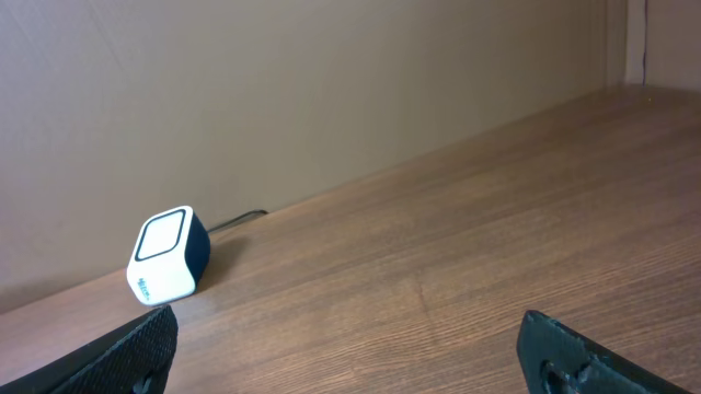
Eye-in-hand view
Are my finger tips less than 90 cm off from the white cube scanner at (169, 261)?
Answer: Yes
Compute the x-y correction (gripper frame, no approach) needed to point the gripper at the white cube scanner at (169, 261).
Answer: Left: 23.8 cm, down: 20.2 cm
